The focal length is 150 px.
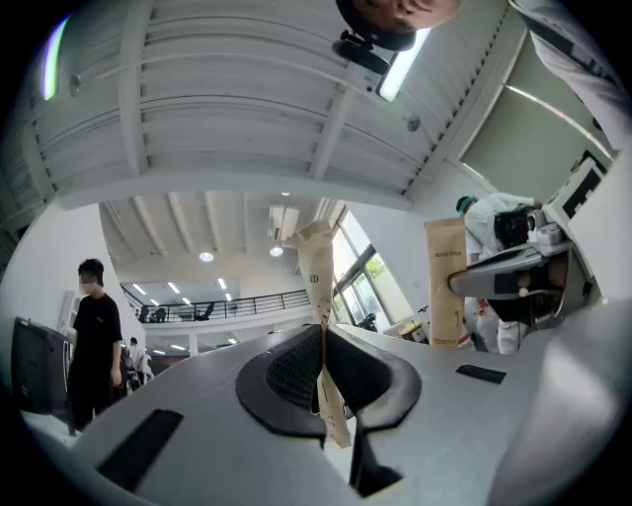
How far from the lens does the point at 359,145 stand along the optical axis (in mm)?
1635

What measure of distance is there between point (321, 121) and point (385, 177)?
1435 mm

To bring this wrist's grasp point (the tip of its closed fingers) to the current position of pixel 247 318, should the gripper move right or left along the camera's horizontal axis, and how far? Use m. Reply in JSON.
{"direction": "left", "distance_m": 2.768}

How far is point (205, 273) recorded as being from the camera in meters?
5.340

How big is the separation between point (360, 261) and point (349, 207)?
62.17 inches

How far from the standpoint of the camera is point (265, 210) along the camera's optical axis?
470.6cm

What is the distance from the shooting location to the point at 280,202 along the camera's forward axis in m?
4.694

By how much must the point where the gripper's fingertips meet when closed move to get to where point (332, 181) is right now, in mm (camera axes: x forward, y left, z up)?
(1607, -155, 929)

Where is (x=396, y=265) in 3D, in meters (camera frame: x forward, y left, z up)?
(2.891, -1.608, -0.260)

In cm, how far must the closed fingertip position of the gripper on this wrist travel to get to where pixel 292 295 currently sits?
666.0

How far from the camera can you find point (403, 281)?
275.7 centimetres

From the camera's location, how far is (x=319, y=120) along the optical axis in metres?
1.251

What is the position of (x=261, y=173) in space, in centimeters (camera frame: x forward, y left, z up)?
(133.2, 57.6, 79.4)

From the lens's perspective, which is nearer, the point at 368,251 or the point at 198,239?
the point at 368,251

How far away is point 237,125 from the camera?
1.024m

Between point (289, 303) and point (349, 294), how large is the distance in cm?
272.9

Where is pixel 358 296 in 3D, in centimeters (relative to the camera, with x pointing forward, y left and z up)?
(447.8, -124.9, -138.2)

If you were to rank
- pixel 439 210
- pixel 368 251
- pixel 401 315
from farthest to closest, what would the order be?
pixel 368 251 > pixel 401 315 > pixel 439 210

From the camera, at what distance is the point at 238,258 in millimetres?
6290

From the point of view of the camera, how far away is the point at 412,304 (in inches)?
101.57

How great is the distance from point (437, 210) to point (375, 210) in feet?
4.422

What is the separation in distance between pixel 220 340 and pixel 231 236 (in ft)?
14.299

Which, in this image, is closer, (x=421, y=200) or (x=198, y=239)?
(x=421, y=200)

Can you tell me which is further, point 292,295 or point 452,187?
point 292,295

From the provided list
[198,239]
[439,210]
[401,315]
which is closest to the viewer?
[439,210]

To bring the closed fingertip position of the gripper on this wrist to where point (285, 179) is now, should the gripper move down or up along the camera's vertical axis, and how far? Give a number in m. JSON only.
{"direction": "up", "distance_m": 0.820}

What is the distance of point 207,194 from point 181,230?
195.1cm
